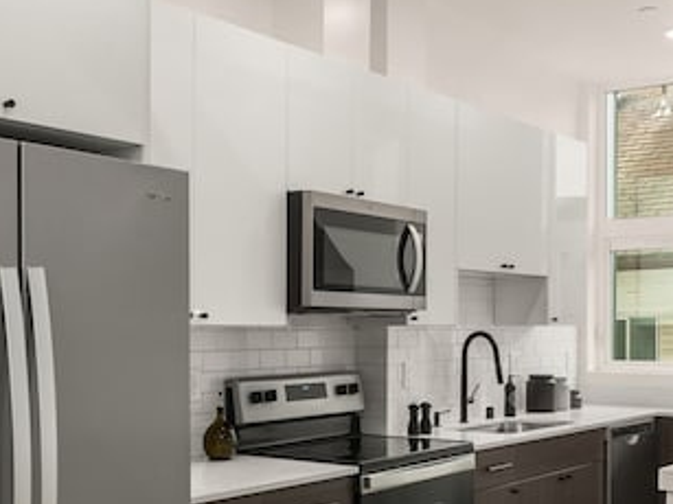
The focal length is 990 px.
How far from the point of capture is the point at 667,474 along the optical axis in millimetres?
2682

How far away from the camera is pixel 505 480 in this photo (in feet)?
13.9

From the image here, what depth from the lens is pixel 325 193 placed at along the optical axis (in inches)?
147

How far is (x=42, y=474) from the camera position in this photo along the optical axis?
2.21 meters

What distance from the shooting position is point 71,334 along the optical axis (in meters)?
2.36

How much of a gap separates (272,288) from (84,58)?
1214 millimetres

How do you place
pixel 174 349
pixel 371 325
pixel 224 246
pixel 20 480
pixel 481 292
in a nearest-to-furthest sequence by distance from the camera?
pixel 20 480, pixel 174 349, pixel 224 246, pixel 371 325, pixel 481 292

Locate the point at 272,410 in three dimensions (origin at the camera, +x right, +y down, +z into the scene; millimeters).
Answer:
(-248, 625, 3879)

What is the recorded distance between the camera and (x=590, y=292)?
6.37 m

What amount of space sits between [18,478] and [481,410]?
3427 mm

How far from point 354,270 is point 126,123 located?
1.31 m

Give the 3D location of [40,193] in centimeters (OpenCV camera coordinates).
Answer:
(-67, -13, 233)

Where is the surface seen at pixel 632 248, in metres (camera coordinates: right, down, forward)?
(1.91, -0.02, 6.29)

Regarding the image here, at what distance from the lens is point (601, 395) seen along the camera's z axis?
20.3ft

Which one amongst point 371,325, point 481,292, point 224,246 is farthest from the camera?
point 481,292

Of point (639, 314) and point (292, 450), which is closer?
point (292, 450)

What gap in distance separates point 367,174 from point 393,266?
15.3 inches

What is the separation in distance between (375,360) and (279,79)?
1.35 m

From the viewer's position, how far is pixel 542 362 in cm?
585

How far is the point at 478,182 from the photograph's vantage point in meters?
4.76

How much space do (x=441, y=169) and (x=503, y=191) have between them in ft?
1.86

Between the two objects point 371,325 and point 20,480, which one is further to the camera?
point 371,325

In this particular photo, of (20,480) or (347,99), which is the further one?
(347,99)
